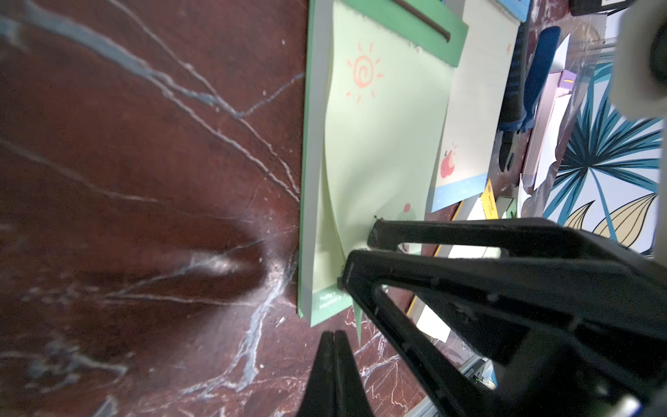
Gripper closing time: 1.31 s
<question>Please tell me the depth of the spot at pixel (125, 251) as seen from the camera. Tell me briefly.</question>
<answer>Somewhere near 71 millimetres.</answer>
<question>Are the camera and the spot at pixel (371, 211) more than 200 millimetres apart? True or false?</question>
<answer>false</answer>
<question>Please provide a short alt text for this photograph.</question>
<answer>A black robotic gripper reaches toward a notepad on a glossy, veined surface.</answer>
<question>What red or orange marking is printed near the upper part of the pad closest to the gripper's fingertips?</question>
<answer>A sun with a spiral centre</answer>
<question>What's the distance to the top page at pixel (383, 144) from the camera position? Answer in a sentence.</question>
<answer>It's roughly 113 millimetres from the lens.</answer>
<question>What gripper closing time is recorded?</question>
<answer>1.31 s</answer>
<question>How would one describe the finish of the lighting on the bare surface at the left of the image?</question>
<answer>Glossy, with bright reflections</answer>
